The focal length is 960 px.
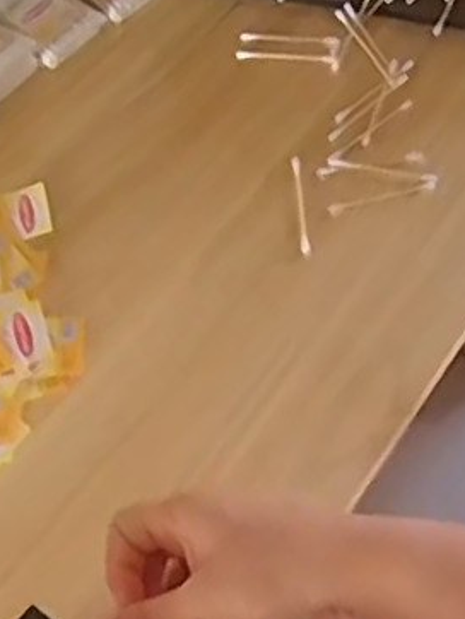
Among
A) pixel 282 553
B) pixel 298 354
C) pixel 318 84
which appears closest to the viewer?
pixel 282 553

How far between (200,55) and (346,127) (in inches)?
4.97

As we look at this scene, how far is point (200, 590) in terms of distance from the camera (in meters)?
0.412

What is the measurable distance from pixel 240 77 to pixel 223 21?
1.97 inches

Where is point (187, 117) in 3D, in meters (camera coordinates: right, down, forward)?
(-0.032, -0.136, 0.666)

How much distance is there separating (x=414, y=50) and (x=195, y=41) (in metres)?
0.159

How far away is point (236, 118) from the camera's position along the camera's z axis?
66.1cm

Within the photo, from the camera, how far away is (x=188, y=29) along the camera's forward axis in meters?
0.689

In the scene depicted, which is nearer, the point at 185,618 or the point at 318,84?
the point at 185,618

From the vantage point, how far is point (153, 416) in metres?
0.558

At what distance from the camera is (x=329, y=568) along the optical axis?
394 mm

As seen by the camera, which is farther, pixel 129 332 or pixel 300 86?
pixel 300 86

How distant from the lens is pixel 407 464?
1180mm

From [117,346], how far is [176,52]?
237 mm

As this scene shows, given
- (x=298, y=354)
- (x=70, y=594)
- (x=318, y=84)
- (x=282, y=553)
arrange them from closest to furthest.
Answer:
(x=282, y=553) → (x=70, y=594) → (x=298, y=354) → (x=318, y=84)

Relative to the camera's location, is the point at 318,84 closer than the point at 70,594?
No

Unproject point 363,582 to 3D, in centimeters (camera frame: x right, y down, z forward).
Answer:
(5.2, 10.7, 38.7)

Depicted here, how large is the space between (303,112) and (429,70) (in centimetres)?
9.3

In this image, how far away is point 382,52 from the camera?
0.664 m

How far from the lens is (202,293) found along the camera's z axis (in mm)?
585

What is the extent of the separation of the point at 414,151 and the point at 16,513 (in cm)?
33.4

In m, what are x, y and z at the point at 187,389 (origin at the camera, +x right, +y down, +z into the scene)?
(-0.026, 0.045, 0.563)

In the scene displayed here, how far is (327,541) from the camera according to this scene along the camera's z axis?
1.306 ft
